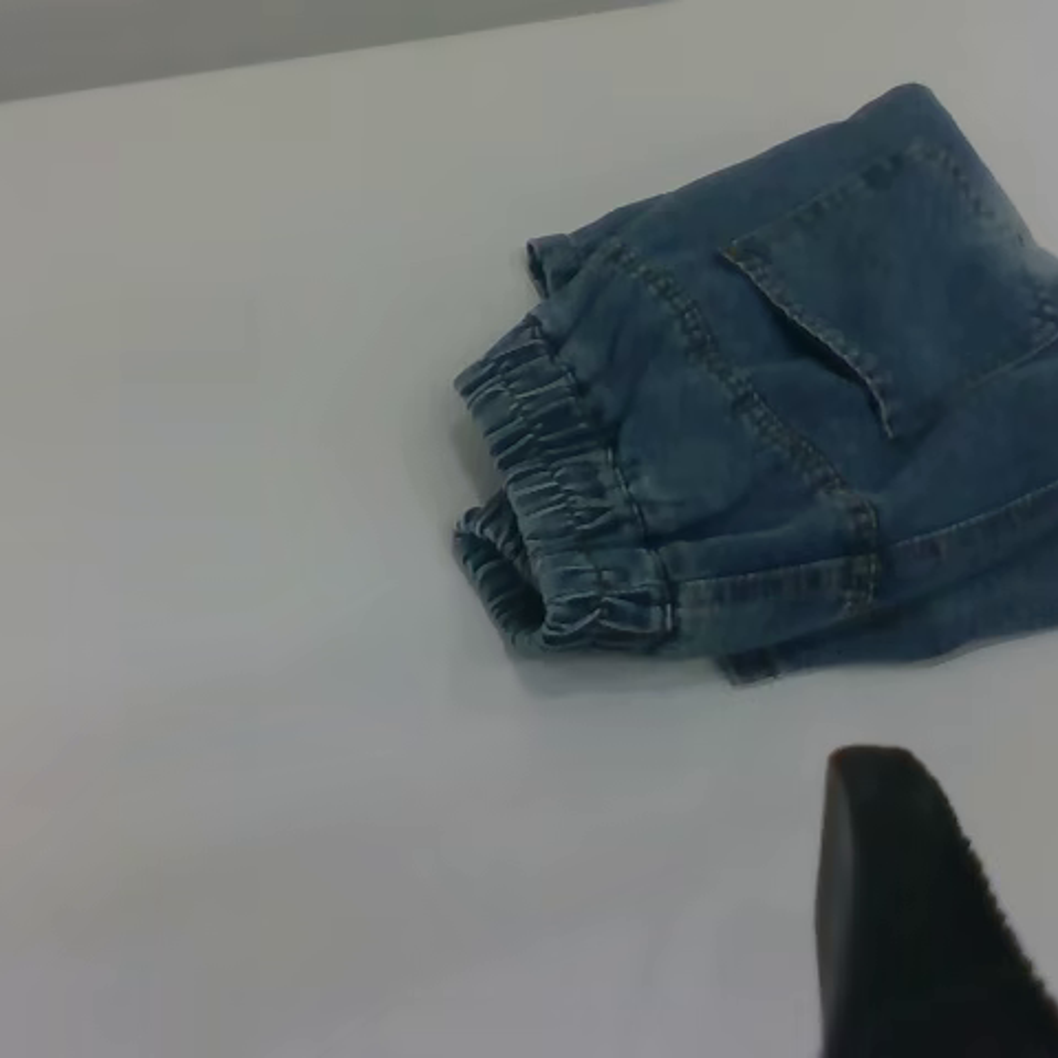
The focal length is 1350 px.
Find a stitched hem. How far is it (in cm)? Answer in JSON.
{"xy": [558, 563], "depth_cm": 47.6}
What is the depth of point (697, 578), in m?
0.468
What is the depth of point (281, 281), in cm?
59.3
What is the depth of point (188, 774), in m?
0.456
